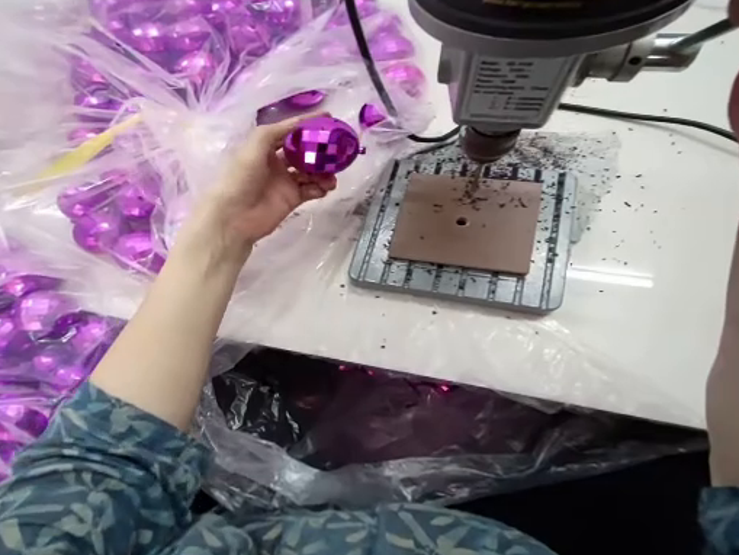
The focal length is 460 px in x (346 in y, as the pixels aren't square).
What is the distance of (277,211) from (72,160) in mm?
180

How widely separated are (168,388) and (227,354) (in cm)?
10.0

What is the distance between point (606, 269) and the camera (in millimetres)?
420

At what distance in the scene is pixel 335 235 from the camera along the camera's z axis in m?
0.421

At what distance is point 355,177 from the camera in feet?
1.423

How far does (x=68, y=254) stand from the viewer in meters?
0.418

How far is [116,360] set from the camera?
11.78 inches

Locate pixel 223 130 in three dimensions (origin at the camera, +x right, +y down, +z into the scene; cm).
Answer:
(-12.7, -16.8, 37.2)

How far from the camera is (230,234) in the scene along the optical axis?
31.4 cm

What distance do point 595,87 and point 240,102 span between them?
358mm

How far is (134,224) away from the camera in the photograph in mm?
426

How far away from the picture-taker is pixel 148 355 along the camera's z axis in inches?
11.94

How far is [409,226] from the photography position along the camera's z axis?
0.413 m

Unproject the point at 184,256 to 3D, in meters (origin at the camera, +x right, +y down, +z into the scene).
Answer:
(-0.132, -0.019, 0.308)

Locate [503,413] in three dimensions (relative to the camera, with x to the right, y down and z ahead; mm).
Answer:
(143, 201, 563)
